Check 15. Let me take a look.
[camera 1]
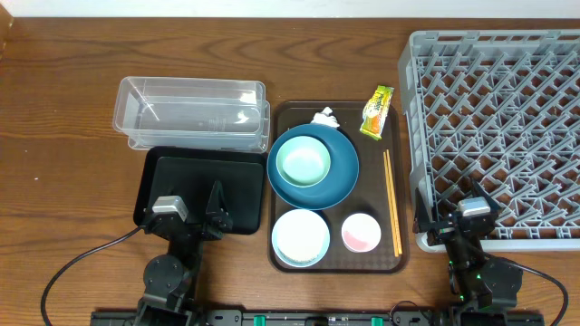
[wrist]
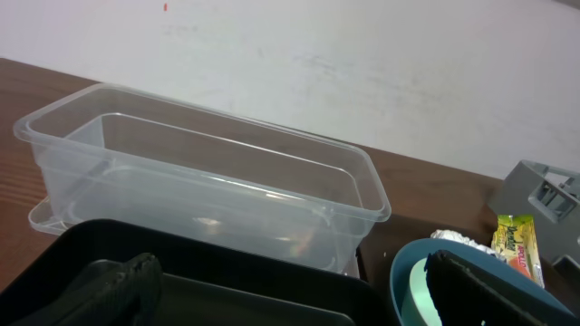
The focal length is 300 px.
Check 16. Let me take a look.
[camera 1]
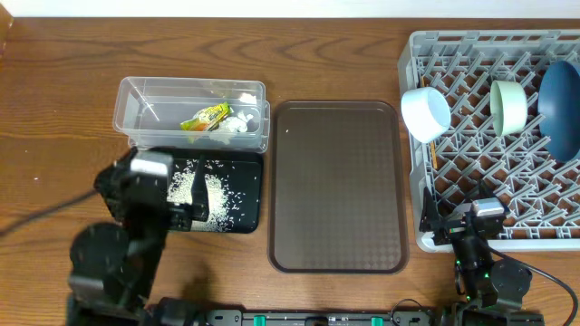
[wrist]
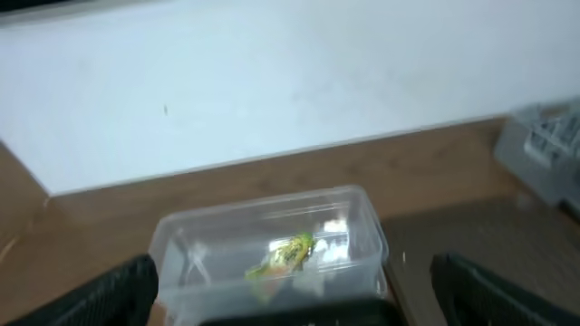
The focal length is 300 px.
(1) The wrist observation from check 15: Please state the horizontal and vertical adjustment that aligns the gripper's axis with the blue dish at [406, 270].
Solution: 4 inches right, 6 inches down.
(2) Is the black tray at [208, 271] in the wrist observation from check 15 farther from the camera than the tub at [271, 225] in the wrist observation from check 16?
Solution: No.
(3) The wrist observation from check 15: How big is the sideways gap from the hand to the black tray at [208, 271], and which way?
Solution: 3 inches left.
